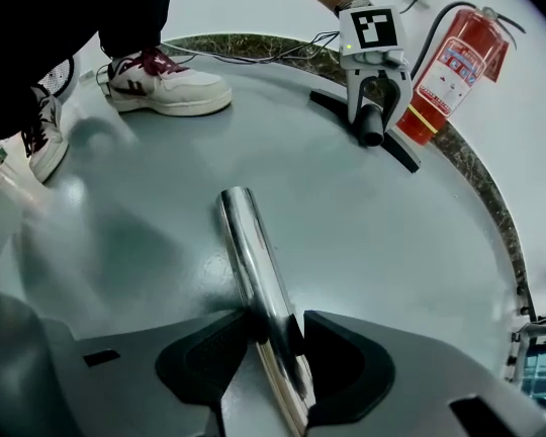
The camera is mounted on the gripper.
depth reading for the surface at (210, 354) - 5 centimetres.
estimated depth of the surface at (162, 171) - 16 centimetres.
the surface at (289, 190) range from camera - 17 centimetres.
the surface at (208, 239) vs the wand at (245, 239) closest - The wand at (245, 239).
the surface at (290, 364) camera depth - 7 centimetres.
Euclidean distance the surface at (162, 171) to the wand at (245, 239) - 15 centimetres.
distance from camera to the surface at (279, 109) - 25 centimetres.
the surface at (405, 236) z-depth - 17 centimetres.
